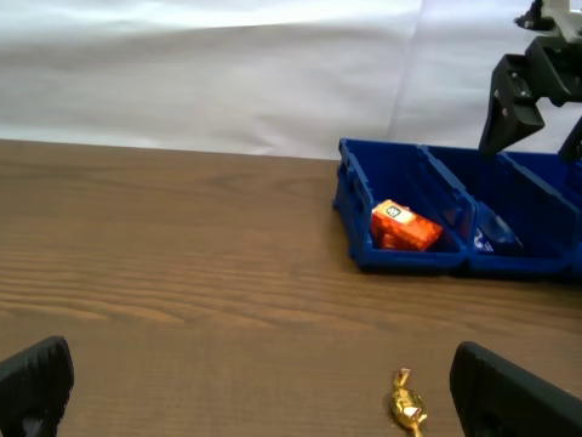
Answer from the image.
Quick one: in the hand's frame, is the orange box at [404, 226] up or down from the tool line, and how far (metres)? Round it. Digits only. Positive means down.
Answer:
0.10
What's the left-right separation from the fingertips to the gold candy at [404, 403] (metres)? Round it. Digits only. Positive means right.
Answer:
0.09
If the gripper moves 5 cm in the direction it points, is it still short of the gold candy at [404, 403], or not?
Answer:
yes
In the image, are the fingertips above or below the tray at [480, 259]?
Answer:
below
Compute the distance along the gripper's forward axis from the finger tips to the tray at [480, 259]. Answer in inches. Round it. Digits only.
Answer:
10
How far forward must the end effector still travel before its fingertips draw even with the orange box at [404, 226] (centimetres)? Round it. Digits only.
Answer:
28
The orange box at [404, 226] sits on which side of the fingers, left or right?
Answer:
right
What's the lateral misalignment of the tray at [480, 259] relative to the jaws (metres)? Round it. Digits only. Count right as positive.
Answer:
0.20
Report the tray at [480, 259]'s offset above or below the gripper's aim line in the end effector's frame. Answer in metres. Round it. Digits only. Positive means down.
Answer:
0.12
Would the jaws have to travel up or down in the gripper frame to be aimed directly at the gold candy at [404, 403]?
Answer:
down
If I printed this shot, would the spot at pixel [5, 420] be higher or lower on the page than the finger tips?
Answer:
lower
